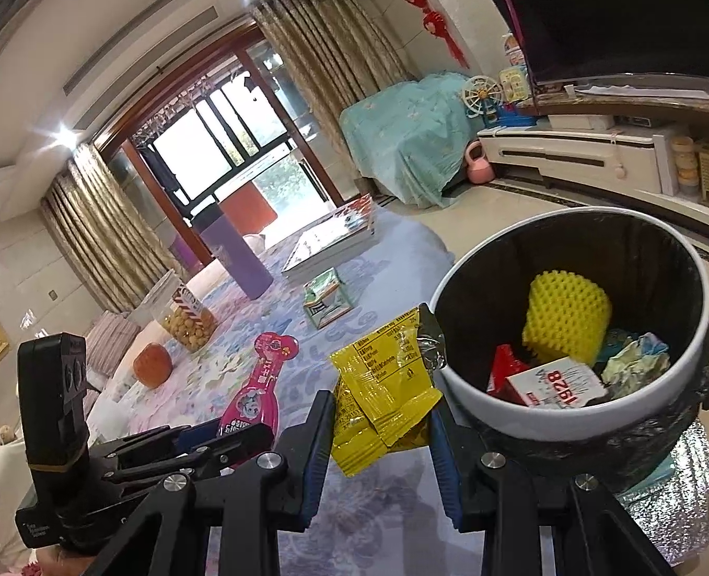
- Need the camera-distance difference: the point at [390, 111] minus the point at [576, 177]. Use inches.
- 32.5 inches
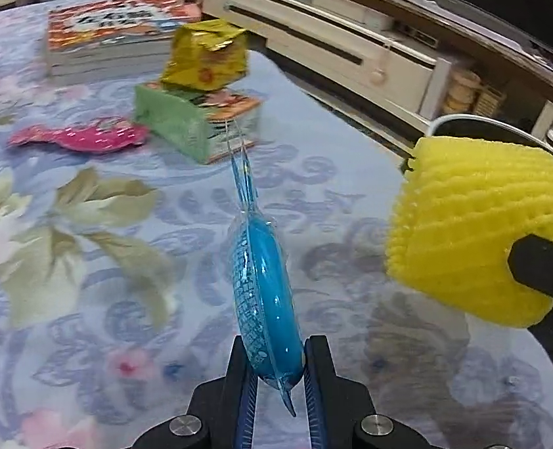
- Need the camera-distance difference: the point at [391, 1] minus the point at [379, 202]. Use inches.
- 32.7 inches
